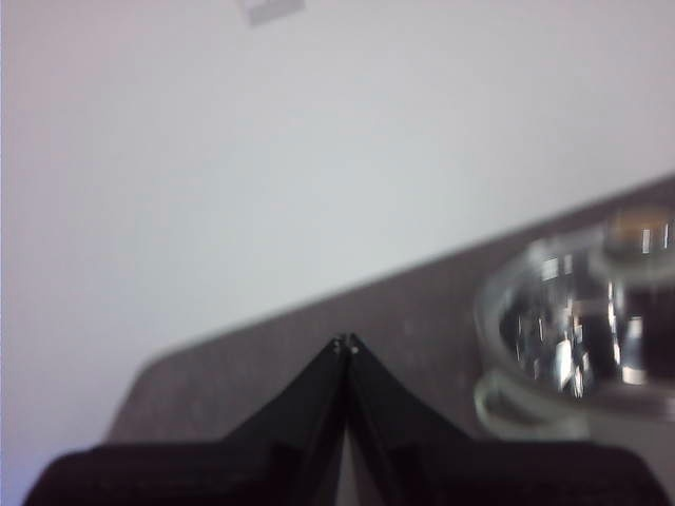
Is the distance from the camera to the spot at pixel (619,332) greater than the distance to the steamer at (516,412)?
yes

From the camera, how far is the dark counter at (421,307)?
69.5 cm

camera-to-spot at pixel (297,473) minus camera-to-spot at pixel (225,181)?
-67.9 cm

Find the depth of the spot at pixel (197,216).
75.9 cm

